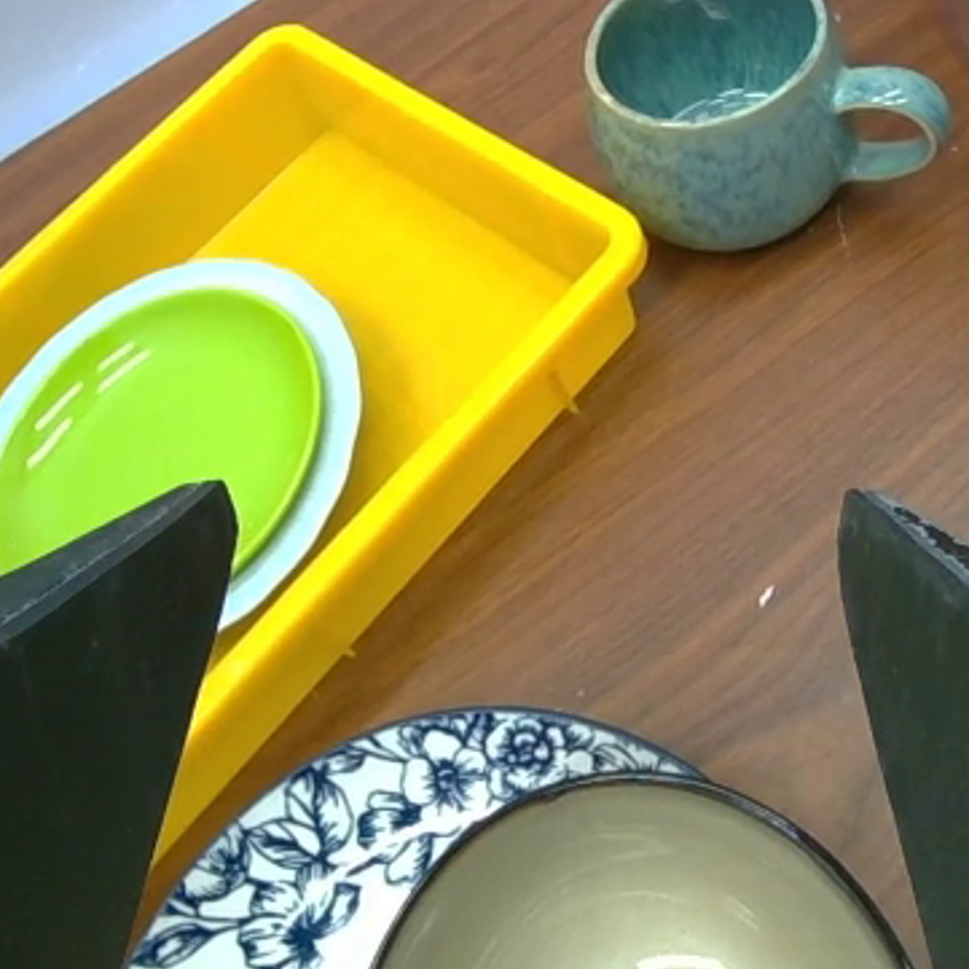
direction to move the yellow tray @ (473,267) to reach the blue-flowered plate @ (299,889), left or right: left
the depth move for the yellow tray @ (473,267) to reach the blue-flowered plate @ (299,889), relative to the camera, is closer
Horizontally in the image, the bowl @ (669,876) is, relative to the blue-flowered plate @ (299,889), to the right.
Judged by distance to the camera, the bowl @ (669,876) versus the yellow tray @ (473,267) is closer.
